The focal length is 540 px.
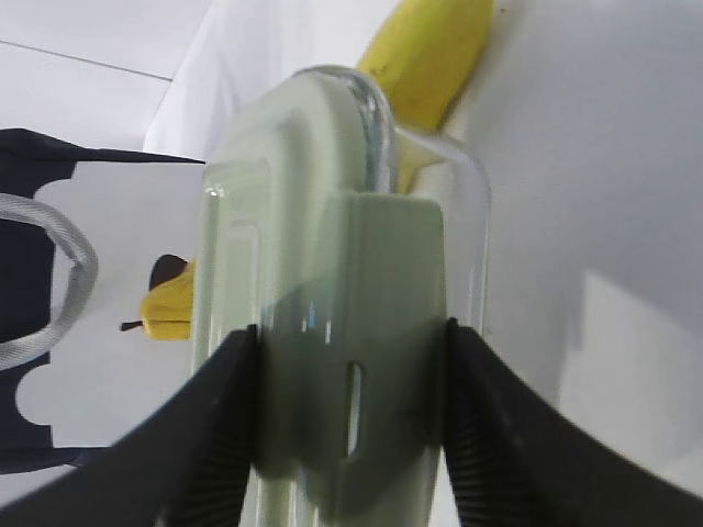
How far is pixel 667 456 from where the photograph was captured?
136mm

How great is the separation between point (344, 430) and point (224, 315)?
0.233ft

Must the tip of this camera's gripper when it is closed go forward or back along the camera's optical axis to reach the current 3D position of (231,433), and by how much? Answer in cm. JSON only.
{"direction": "back", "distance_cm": 3.3}

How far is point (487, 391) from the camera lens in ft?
0.287

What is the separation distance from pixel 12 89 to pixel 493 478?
865 mm

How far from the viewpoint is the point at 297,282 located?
0.111 m

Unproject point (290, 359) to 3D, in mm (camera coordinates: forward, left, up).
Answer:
(108, 13, -23)

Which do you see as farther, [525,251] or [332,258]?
[525,251]

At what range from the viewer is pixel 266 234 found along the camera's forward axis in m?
0.135

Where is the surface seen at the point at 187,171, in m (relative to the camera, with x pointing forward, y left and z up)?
(0.460, 0.142, 0.061)

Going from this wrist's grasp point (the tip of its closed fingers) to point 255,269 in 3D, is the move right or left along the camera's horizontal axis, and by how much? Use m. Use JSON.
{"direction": "left", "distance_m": 0.024}

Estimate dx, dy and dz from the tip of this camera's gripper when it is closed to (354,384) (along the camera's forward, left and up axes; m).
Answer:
(-0.020, -0.001, -0.001)

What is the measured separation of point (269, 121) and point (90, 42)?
657 millimetres

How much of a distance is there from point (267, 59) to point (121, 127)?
55.6cm

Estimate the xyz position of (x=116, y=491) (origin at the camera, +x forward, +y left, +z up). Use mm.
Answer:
(62, 27, -29)

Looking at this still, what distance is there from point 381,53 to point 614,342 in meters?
0.127

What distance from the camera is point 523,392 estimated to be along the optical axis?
0.088 metres

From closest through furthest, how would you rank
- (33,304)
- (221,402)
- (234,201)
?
1. (221,402)
2. (234,201)
3. (33,304)

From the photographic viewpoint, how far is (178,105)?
2.280ft

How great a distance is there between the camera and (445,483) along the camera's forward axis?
203 millimetres

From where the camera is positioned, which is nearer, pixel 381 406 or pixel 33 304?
pixel 381 406

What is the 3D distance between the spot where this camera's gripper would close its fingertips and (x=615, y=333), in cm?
7.9

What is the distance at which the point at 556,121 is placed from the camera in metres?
0.173

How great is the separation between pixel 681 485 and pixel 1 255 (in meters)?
0.399

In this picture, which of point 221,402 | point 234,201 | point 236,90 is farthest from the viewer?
point 236,90

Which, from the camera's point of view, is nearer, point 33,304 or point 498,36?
point 498,36

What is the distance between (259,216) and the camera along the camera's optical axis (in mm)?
140
